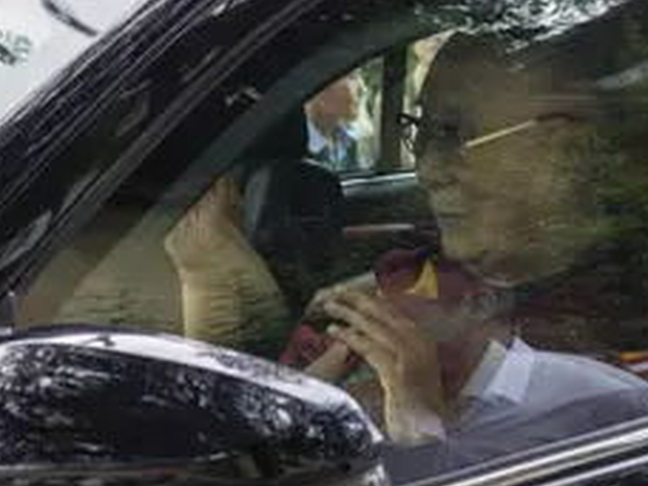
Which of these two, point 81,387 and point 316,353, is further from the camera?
point 316,353

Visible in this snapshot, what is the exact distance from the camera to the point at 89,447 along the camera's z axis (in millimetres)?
1352

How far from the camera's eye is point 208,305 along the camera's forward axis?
1.67 m

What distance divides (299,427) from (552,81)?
622 mm

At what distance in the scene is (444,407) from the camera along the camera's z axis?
1.75 metres

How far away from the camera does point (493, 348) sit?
181 centimetres

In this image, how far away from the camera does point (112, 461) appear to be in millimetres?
1351

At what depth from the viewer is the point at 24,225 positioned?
150 cm

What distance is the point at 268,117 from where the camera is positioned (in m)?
1.66

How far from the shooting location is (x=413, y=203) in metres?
1.90

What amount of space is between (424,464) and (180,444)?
0.38m

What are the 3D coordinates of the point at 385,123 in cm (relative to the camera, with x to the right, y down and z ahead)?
(6, -12, 193)

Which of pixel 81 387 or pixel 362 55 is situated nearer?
pixel 81 387

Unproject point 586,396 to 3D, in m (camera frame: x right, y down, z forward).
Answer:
(0.24, 0.14, 1.78)

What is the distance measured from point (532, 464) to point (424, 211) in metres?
0.30

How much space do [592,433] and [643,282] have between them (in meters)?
0.19

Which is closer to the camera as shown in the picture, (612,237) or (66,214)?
(66,214)

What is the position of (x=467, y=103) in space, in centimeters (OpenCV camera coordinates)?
(14, -14, 191)

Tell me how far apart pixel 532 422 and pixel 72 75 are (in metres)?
0.51

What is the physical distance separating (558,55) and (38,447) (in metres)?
0.76

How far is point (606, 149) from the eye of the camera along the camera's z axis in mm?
1899
